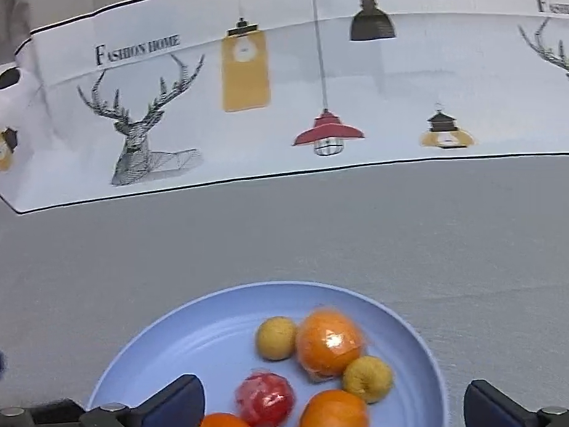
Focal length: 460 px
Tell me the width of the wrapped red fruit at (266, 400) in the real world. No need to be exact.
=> 0.03 metres
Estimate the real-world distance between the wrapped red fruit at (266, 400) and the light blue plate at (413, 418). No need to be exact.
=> 0.08 metres
